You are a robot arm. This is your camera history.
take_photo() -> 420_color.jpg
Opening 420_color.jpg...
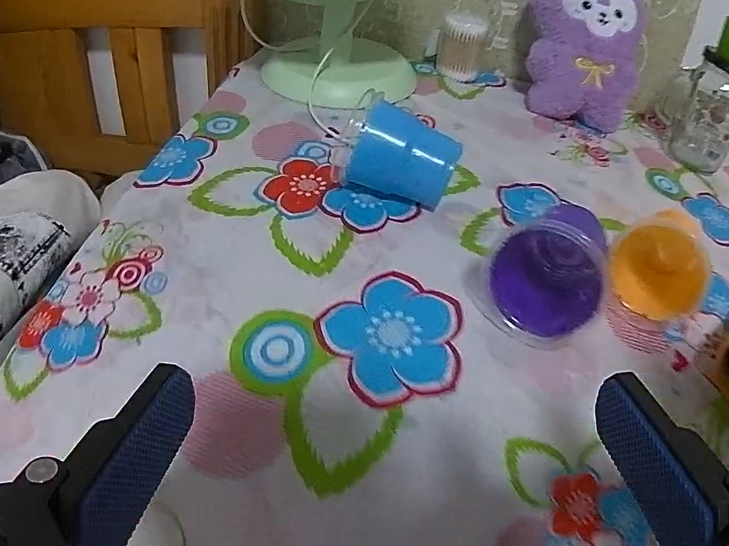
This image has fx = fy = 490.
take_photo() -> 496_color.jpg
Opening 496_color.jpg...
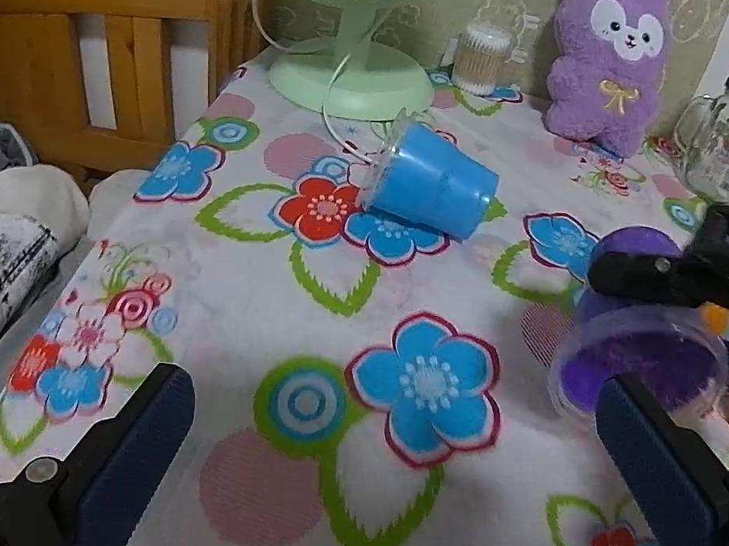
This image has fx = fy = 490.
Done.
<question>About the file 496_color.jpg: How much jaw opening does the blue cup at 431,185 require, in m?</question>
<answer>The blue cup at 431,185: about 0.071 m.</answer>
